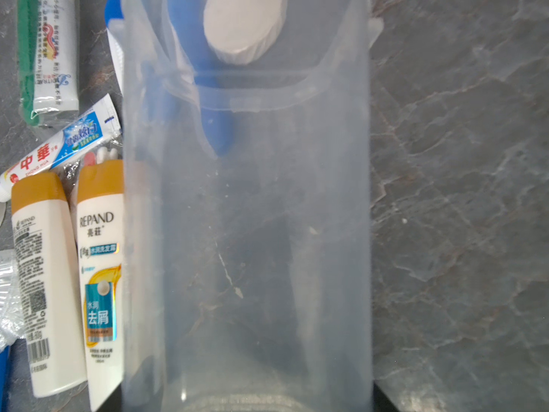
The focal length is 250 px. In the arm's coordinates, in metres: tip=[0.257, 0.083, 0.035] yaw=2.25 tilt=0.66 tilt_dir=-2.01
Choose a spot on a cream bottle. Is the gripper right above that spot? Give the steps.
Cream bottle: at (47, 259)
Going straight down, the gripper lands at: (267, 342)
Offset right in the image ≈ -0.123 m
Offset up in the image ≈ 0.037 m
Image right, in the arm's axes = (cos(yaw), sin(yaw)) = (cos(2.25), sin(2.25)) = (-0.628, 0.778)
Image up, in the arm's axes = (-sin(yaw), cos(yaw)) = (-0.778, -0.628)
Move = offset right * image right + offset up * image up = -0.123 * (-0.628, 0.778) + 0.037 * (-0.778, -0.628) = (0.048, -0.119) m
New position = tip + move = (0.257, 0.083) + (0.048, -0.119) = (0.305, -0.036) m
Length of the move = sqrt(0.048^2 + (-0.119)^2) = 0.128 m
Lined up (within 0.02 m)? 0.128 >= 0.02, so no
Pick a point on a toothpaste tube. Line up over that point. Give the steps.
Toothpaste tube: at (94, 129)
Going straight down, the gripper lands at: (267, 342)
Offset right in the image ≈ -0.113 m
Offset up in the image ≈ 0.115 m
Image right, in the arm's axes = (cos(yaw), sin(yaw)) = (cos(2.25), sin(2.25)) = (-0.628, 0.778)
Image up, in the arm's axes = (-sin(yaw), cos(yaw)) = (-0.778, -0.628)
Move = offset right * image right + offset up * image up = -0.113 * (-0.628, 0.778) + 0.115 * (-0.778, -0.628) = (-0.019, -0.160) m
New position = tip + move = (0.257, 0.083) + (-0.019, -0.160) = (0.238, -0.077) m
Length of the move = sqrt((-0.019)^2 + (-0.160)^2) = 0.161 m
Lined up before moving (within 0.02 m)? 0.161 >= 0.02, so no
